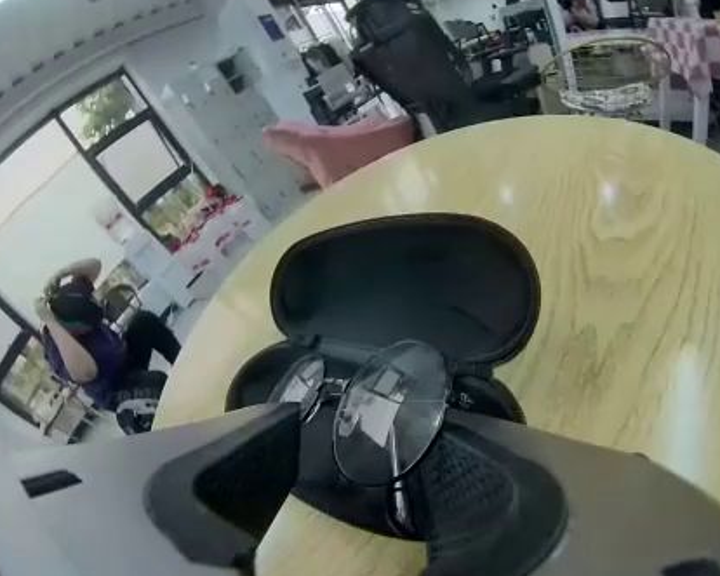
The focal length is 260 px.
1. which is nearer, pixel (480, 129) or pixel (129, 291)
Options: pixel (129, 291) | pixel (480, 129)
pixel (480, 129)
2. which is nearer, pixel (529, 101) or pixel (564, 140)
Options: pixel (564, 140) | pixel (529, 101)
pixel (564, 140)
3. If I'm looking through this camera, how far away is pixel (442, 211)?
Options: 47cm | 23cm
23cm
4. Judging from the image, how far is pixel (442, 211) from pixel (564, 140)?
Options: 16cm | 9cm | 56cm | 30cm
16cm
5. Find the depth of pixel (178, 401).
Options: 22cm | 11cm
22cm
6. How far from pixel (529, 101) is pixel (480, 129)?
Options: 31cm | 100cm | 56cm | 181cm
100cm
